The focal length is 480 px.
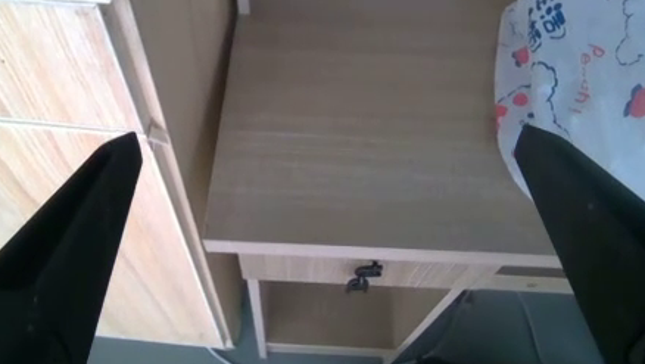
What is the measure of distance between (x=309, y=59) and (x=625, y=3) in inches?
12.77

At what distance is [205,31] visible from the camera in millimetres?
507

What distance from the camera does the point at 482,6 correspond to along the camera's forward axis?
2.276 ft

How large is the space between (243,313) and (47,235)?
3.628ft

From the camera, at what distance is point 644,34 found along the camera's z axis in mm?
456

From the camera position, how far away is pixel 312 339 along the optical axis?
101.7 centimetres

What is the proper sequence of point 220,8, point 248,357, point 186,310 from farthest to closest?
1. point 248,357
2. point 186,310
3. point 220,8

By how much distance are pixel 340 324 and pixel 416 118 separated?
59.8 cm

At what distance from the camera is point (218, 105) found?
23.52 inches

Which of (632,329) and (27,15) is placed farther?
(27,15)

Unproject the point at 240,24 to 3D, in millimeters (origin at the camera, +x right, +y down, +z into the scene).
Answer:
(-108, -206, 631)

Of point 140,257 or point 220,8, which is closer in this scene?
point 220,8

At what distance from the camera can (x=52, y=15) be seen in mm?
291

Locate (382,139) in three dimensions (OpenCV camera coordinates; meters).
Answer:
(0.064, -0.047, 0.551)

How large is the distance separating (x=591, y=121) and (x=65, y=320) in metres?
0.49

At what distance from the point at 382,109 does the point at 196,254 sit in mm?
289

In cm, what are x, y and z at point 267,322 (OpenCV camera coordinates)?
(-11.6, 28.8, 101.5)

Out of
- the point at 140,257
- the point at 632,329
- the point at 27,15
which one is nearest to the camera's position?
the point at 632,329

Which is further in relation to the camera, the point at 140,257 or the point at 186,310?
the point at 186,310

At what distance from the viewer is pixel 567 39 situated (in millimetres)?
508

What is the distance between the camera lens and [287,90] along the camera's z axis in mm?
577

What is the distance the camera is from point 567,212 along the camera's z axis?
0.364 ft

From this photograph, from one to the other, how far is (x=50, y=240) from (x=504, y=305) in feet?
4.13
